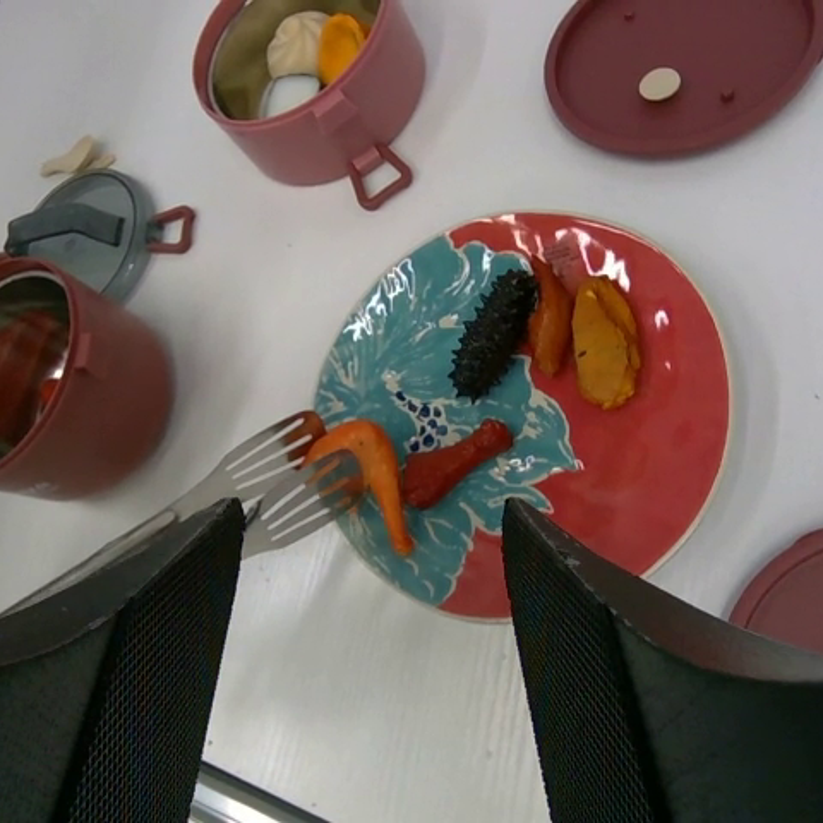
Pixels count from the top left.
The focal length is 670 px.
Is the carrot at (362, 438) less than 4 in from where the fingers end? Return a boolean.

false

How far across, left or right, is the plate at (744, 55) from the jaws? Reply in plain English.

Laterally, the plate at (744, 55) lies away from the gripper tips by 7.9 in to the right.

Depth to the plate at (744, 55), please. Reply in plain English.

In camera coordinates, the plate at (744, 55) has a depth of 14.1 in.

